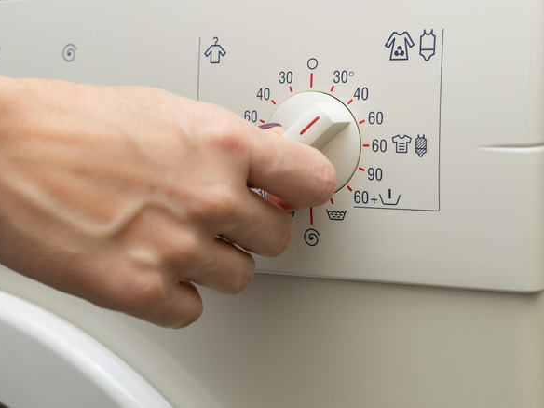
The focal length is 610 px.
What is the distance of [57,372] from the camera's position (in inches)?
14.3

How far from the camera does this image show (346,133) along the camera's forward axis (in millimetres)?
324

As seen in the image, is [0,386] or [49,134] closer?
[49,134]

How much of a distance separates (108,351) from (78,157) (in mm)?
165

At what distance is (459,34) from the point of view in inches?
11.9

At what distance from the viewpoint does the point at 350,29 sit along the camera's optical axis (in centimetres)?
32

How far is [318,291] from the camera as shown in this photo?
0.35m

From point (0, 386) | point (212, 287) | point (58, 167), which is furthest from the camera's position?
point (0, 386)

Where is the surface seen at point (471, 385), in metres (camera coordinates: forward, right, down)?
(0.32, 0.10, 0.09)

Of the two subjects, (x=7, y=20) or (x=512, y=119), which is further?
(x=7, y=20)

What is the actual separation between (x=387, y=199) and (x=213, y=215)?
0.31 feet

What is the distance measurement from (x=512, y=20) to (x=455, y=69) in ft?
0.11

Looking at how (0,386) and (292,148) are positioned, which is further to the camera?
(0,386)

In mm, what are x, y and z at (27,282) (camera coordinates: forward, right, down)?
(416, -168, 54)

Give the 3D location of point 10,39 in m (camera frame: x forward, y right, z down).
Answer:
(0.40, -0.17, -0.11)

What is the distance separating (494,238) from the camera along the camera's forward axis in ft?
1.00

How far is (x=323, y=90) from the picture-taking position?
327mm

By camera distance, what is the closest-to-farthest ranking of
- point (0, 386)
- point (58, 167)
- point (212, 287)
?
point (58, 167), point (212, 287), point (0, 386)

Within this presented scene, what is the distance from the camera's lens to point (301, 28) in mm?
329

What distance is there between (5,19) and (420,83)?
0.27m

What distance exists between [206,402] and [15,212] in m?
0.18

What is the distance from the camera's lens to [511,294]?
31 cm

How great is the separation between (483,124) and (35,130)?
0.69 ft
